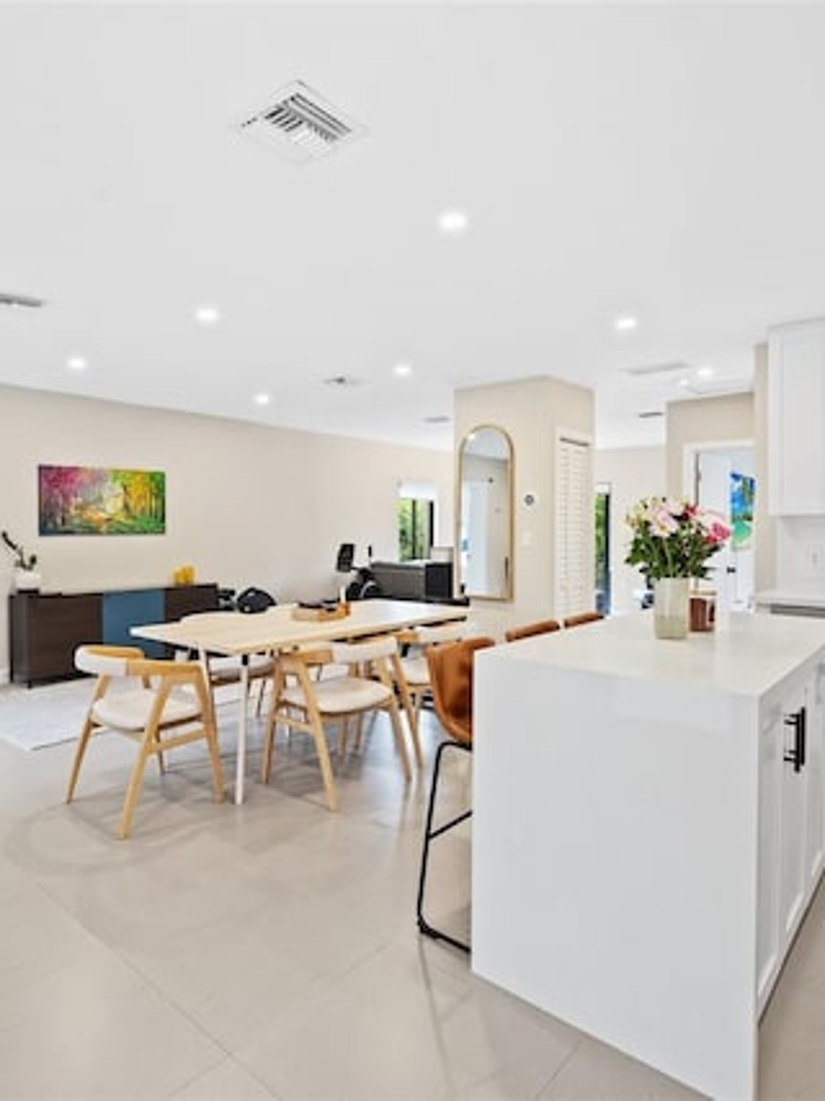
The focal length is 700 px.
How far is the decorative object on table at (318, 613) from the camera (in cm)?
410.9
